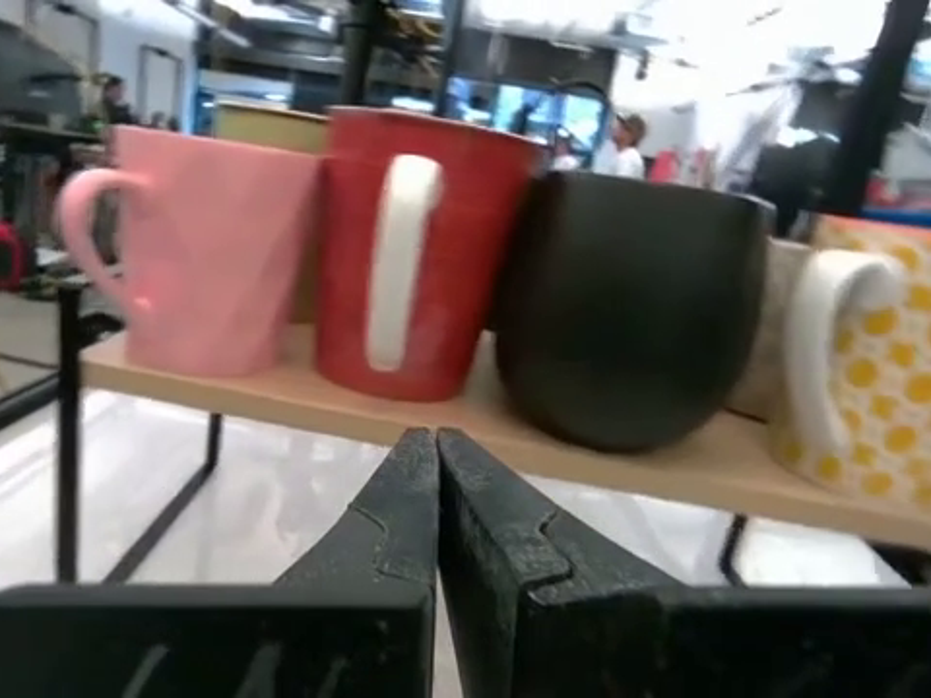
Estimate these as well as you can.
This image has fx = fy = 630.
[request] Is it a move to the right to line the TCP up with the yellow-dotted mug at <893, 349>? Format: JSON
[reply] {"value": true}
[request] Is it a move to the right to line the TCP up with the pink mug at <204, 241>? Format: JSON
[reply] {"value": false}
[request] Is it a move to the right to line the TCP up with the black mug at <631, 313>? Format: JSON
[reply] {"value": true}
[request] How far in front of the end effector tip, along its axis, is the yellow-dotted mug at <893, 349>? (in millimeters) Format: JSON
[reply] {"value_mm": 128}
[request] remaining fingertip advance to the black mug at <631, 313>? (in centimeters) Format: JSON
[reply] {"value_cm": 13.0}
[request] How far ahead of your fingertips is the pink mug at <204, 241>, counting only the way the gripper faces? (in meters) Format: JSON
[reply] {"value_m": 0.165}
